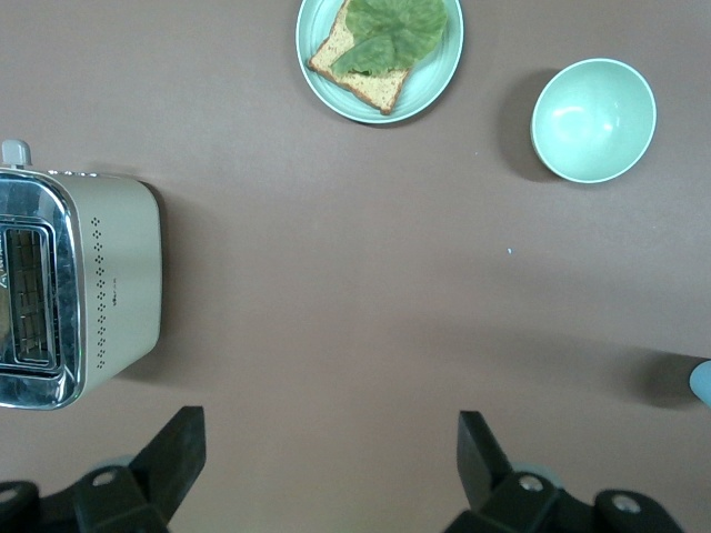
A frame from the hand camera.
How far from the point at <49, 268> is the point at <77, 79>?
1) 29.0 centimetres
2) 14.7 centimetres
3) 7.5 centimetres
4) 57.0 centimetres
1
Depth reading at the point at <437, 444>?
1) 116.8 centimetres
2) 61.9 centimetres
2
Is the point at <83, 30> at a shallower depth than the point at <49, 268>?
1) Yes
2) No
2
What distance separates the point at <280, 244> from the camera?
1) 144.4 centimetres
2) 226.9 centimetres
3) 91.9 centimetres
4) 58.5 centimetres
4
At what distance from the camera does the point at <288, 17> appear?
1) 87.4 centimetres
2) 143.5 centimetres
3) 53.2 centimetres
3
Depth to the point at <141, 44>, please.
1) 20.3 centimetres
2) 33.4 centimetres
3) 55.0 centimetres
3
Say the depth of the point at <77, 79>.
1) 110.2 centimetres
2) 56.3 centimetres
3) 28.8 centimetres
2
